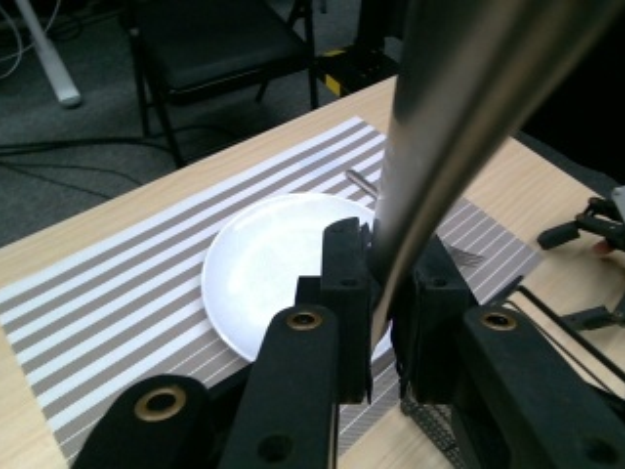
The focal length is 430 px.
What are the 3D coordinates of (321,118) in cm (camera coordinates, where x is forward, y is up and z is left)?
(57.2, 15.6, -1.3)

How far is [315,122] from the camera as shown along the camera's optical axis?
22.27 inches

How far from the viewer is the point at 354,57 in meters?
1.676

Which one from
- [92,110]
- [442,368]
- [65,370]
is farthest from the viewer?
[92,110]

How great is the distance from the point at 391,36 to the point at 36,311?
5.142 feet

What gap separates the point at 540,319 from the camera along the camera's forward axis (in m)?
0.389

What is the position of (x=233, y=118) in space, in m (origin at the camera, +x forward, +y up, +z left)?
(1.569, 0.424, 0.285)

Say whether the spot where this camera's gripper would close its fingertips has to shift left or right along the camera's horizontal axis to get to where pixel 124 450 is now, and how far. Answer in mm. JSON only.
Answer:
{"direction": "left", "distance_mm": 40}

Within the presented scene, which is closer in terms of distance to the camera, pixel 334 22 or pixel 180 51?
pixel 180 51

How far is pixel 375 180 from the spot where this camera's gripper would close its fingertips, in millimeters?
397

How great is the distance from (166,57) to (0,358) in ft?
2.749

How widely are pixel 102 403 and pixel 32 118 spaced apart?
156.0 centimetres

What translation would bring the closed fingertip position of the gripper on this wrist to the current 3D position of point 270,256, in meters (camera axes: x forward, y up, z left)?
(0.312, -0.015, 0.058)

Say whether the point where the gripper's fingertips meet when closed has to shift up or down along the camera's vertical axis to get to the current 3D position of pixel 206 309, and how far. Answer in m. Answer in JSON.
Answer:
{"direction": "down", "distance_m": 0.057}

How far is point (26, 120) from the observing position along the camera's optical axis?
154.4 cm

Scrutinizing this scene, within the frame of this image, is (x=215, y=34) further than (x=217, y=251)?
Yes

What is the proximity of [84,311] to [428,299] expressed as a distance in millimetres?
389

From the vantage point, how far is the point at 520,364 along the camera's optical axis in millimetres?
59

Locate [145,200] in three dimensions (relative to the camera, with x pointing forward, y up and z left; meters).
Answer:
(0.475, 0.037, 0.181)

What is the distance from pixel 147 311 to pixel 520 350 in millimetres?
379

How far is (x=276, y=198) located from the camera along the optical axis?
0.454m

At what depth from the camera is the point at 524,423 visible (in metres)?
0.051

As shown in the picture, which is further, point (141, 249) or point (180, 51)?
point (180, 51)

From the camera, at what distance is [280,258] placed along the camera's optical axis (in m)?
0.423

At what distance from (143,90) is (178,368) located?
3.401 ft

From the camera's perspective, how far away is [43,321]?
385 millimetres

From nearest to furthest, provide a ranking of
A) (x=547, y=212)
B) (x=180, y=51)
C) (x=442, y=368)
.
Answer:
(x=442, y=368)
(x=547, y=212)
(x=180, y=51)
